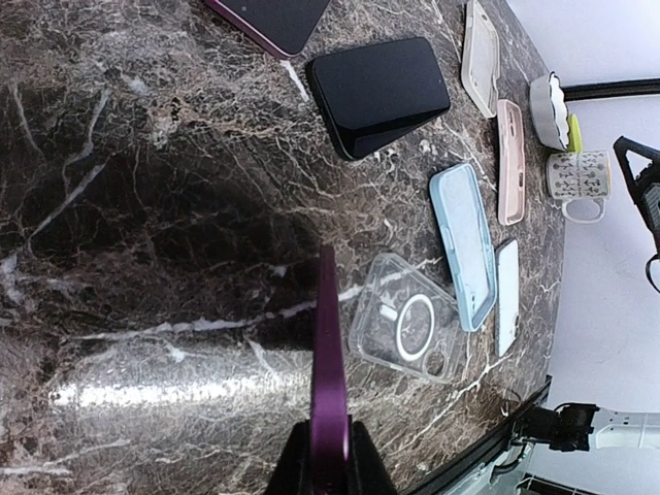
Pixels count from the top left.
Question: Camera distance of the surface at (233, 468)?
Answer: 17.7 centimeters

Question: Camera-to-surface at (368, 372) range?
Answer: 24.6 centimeters

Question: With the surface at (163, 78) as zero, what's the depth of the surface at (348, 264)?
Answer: 8.3 centimeters

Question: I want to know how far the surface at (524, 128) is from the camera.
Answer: 45.5 centimeters

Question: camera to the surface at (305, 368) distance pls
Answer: 20.9 centimeters

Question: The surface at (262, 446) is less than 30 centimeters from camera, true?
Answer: yes

